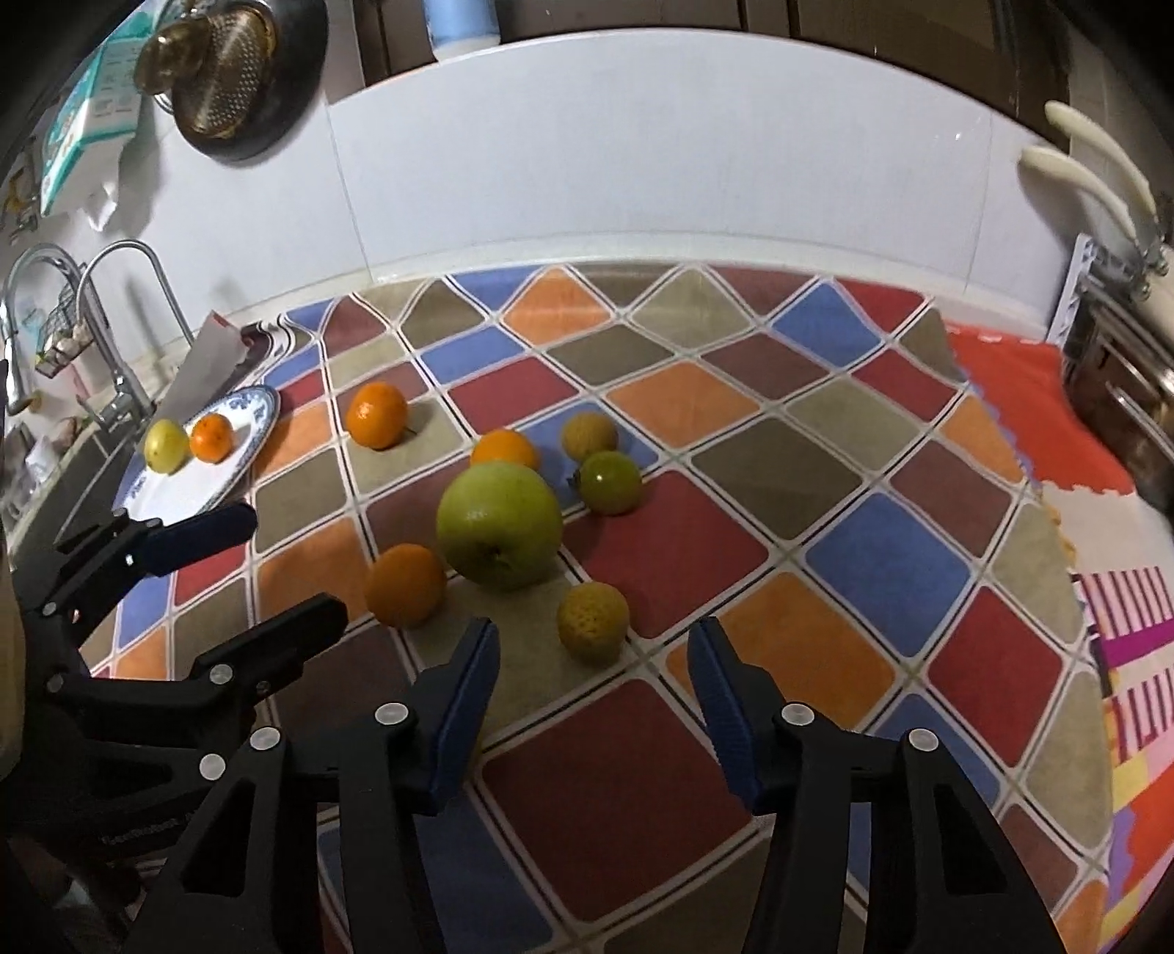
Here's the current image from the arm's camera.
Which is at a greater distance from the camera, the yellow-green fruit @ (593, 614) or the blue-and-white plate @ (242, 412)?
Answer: blue-and-white plate
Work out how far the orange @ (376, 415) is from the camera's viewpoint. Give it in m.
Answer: 0.235
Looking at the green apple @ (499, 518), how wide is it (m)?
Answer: 0.049
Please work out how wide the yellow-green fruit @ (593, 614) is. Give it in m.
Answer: 0.025
